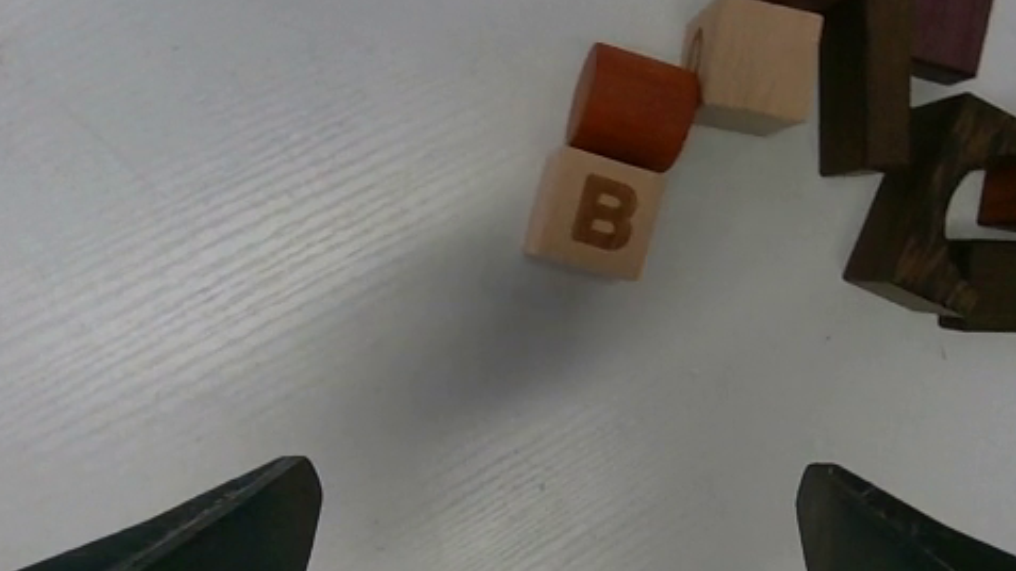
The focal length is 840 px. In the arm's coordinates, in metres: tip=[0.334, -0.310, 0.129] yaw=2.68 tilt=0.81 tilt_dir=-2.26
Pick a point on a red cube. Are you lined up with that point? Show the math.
Red cube: pixel (633, 101)
Spot straight below the gripper: (488, 405)
Gap right in the image ≈ 0.035 m
Gap up in the image ≈ 0.084 m
Image right, in the arm's axes = (cos(yaw), sin(yaw)) = (cos(2.68), sin(2.68)) = (-0.895, 0.445)
Image up, in the arm's axes = (-sin(yaw), cos(yaw)) = (-0.445, -0.895)
Move = gap right * image right + gap up * image up = 0.035 * (-0.895, 0.445) + 0.084 * (-0.445, -0.895) = (-0.069, -0.060) m
New position = tip + move = (0.334, -0.310) + (-0.069, -0.060) = (0.265, -0.370) m
Length of the move = sqrt((-0.069)^2 + (-0.060)^2) = 0.091 m
Lined up (within 0.02 m)? 0.091 >= 0.02, so no
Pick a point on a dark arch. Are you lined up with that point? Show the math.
Dark arch: pixel (938, 203)
Spot straight below the gripper: (488, 405)
Gap right in the image ≈ 0.126 m
Gap up in the image ≈ 0.061 m
Image right, in the arm's axes = (cos(yaw), sin(yaw)) = (cos(2.68), sin(2.68)) = (-0.895, 0.445)
Image up, in the arm's axes = (-sin(yaw), cos(yaw)) = (-0.445, -0.895)
Move = gap right * image right + gap up * image up = 0.126 * (-0.895, 0.445) + 0.061 * (-0.445, -0.895) = (-0.140, 0.001) m
New position = tip + move = (0.334, -0.310) + (-0.140, 0.001) = (0.194, -0.309) m
Length of the move = sqrt((-0.140)^2 + 0.001^2) = 0.140 m
Lined up (within 0.02 m)? 0.140 >= 0.02, so no
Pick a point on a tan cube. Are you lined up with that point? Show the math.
Tan cube: pixel (752, 62)
Spot straight below the gripper: (488, 405)
Gap right in the image ≈ 0.068 m
Gap up in the image ≈ 0.095 m
Image right, in the arm's axes = (cos(yaw), sin(yaw)) = (cos(2.68), sin(2.68)) = (-0.895, 0.445)
Image up, in the arm's axes = (-sin(yaw), cos(yaw)) = (-0.445, -0.895)
Move = gap right * image right + gap up * image up = 0.068 * (-0.895, 0.445) + 0.095 * (-0.445, -0.895) = (-0.103, -0.055) m
New position = tip + move = (0.334, -0.310) + (-0.103, -0.055) = (0.231, -0.365) m
Length of the move = sqrt((-0.103)^2 + (-0.055)^2) = 0.117 m
Lined up (within 0.02 m)? 0.117 >= 0.02, so no
